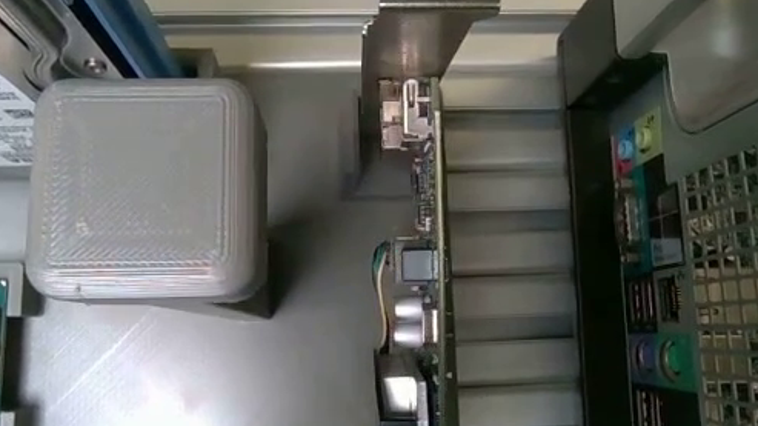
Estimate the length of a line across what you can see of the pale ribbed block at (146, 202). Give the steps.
Actual span ≈ 2.8 cm
Endpoints: (146, 80), (146, 299)
Span in pixels = 299 − 80 = 219 px
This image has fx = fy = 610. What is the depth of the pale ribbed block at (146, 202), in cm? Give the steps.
Distance = focal length × actual span / span in pixels = 610 × 2.8 / 219 = 7.8 cm
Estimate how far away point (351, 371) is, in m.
0.209
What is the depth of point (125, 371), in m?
0.205
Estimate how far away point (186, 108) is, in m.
0.075
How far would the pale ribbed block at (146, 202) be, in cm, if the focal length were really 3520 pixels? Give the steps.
Distance = focal length × actual span / span in pixels = 3520 × 2.8 / 219 = 45.0 cm
